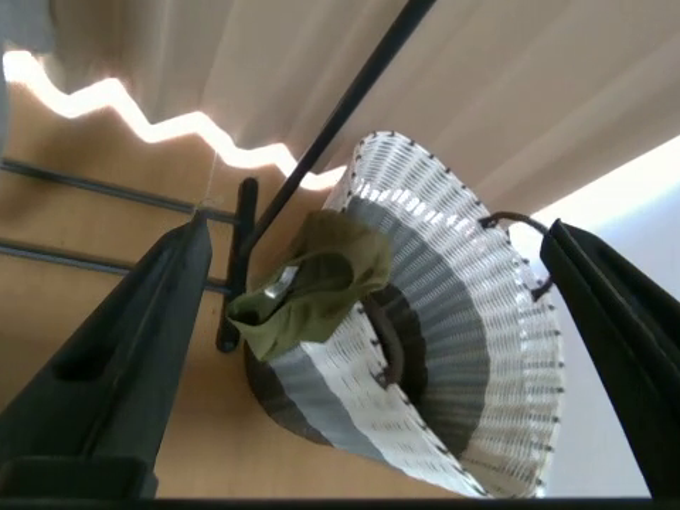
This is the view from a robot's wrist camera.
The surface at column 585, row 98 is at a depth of 86 cm.
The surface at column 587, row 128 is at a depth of 92 cm.
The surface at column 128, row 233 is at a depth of 81 cm.
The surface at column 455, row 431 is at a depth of 74 cm.
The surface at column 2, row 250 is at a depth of 72 cm.
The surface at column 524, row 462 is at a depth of 60 cm.
